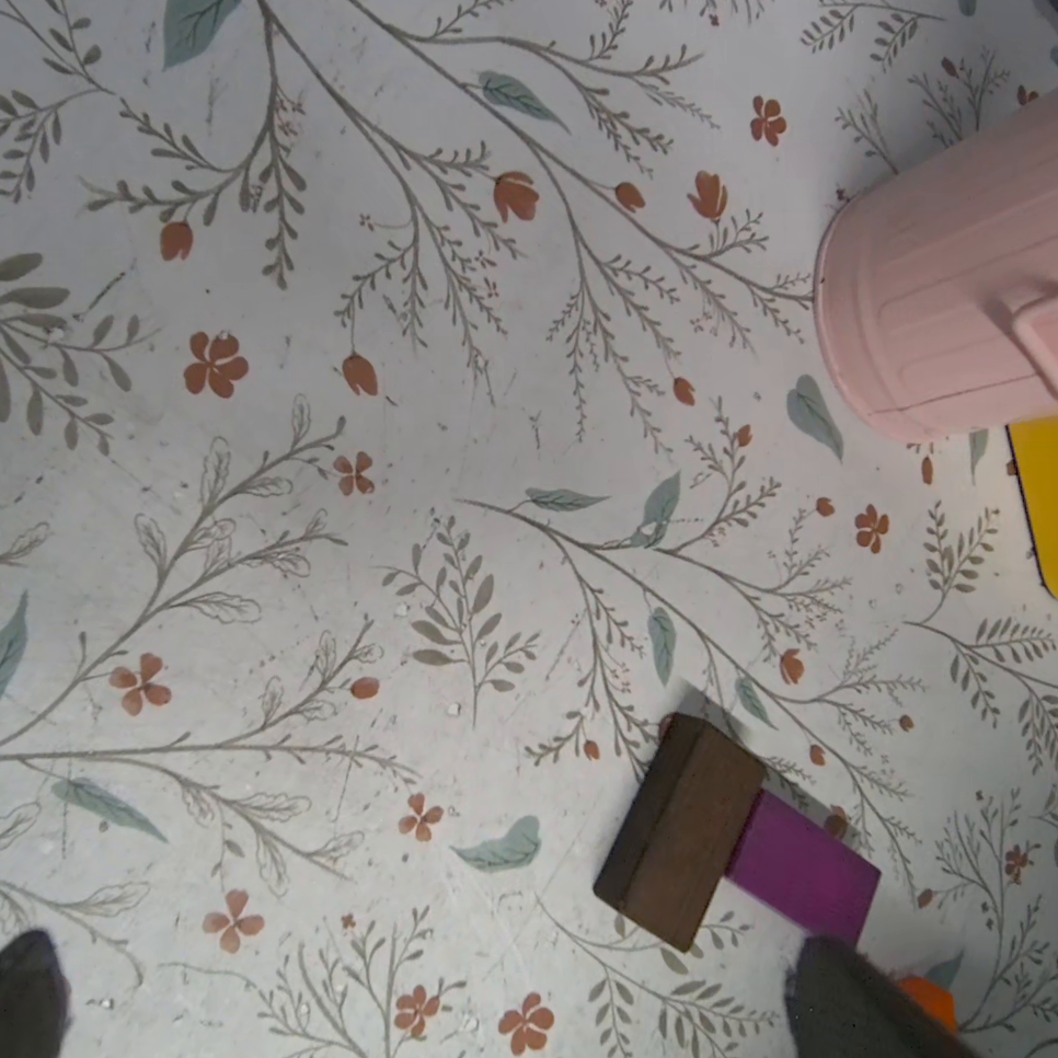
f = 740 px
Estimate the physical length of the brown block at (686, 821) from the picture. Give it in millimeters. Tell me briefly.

End to end, the brown block at (686, 821) spans about 59mm.

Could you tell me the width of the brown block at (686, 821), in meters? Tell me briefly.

Side to side, the width of the brown block at (686, 821) is about 0.033m.

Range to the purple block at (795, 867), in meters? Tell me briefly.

The distance from the camera to the purple block at (795, 867) is 0.237m.

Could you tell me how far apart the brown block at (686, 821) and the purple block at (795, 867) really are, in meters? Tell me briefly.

The distance from the brown block at (686, 821) to the purple block at (795, 867) is 0.047m.

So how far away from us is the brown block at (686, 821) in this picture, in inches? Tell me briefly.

Looking through the camera, the brown block at (686, 821) is about 8.7in away.

